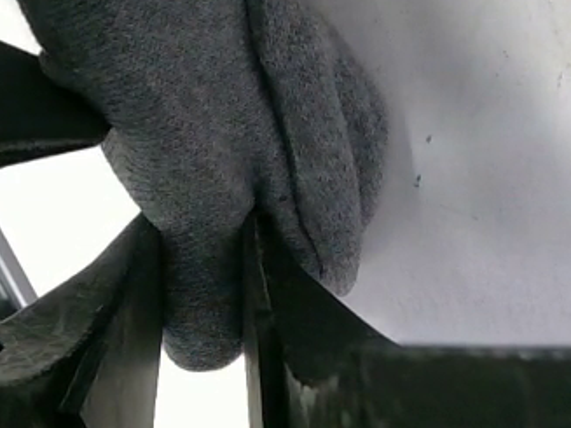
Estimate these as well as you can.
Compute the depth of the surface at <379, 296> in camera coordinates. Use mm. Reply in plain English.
Depth: 158mm.
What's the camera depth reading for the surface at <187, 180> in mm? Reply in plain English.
That's 123mm.
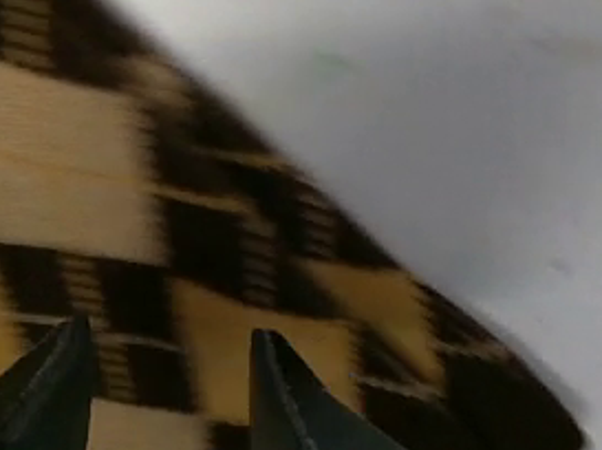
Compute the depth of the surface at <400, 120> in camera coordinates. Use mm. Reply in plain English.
Depth: 161mm.
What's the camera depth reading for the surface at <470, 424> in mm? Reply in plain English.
That's 188mm.
